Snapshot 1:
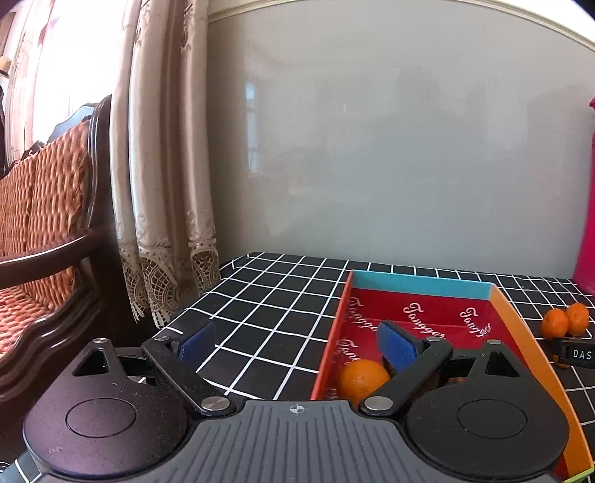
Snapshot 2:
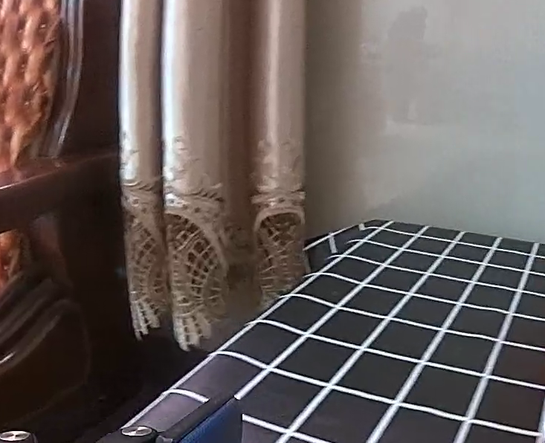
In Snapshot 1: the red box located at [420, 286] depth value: 27.8 cm
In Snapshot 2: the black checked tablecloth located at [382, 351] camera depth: 33.0 cm
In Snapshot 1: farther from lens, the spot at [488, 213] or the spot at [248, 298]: The spot at [488, 213]
